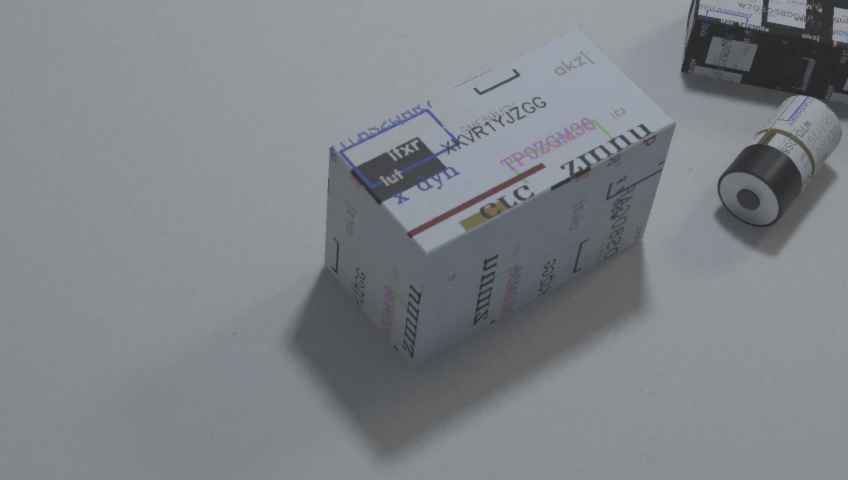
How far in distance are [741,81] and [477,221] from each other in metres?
0.230

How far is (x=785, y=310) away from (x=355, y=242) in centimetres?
19.7

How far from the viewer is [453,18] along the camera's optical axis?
0.817 metres

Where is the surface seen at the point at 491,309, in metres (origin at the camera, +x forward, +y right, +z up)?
(0.688, 0.029, -0.030)

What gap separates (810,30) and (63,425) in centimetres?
39.8

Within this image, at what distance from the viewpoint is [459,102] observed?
2.201 feet

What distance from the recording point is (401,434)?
66.0 centimetres

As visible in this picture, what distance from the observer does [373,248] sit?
65.9 cm

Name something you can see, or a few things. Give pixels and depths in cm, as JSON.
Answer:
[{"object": "battery", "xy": [779, 161], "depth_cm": 72.8}]

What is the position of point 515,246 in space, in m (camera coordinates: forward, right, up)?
(0.661, 0.038, -0.003)

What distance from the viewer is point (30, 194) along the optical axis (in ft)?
2.375

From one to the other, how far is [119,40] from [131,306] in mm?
162

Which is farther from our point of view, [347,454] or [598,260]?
[598,260]

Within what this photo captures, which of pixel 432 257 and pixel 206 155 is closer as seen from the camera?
pixel 432 257

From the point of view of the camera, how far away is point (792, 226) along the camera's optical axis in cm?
74.7

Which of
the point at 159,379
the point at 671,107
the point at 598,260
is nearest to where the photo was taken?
the point at 159,379

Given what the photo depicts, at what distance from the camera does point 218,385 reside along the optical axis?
668 mm

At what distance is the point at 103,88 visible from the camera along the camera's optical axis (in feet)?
2.519
